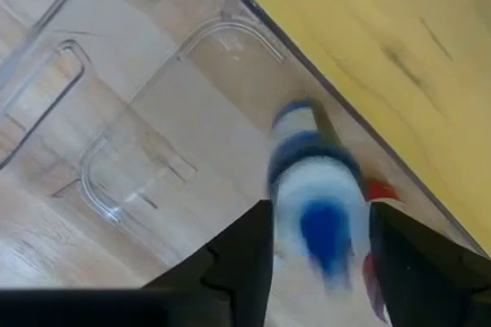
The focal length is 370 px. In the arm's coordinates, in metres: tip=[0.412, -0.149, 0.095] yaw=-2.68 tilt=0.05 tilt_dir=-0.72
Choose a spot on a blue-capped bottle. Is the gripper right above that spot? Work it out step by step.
Blue-capped bottle: at (313, 200)
Where the gripper would land: (324, 216)
Error right in the picture ≈ -0.004 m
Error up in the picture ≈ 0.008 m
Picture right, in the arm's axes = (cos(yaw), sin(yaw)) = (cos(-2.68), sin(-2.68)) = (-0.895, -0.445)
Picture up, in the arm's axes = (-sin(yaw), cos(yaw)) = (0.445, -0.895)
Move = error right × picture right + error up × picture up = -0.004 × (-0.895, -0.445) + 0.008 × (0.445, -0.895) = (0.007, -0.005) m
Goal = tip + move = (0.412, -0.149) + (0.007, -0.005) = (0.419, -0.154) m
Length of the move = √(0.007² + (-0.005)²) = 0.009 m
Lined up (within 0.02 m)? 0.009 < 0.02, so yes
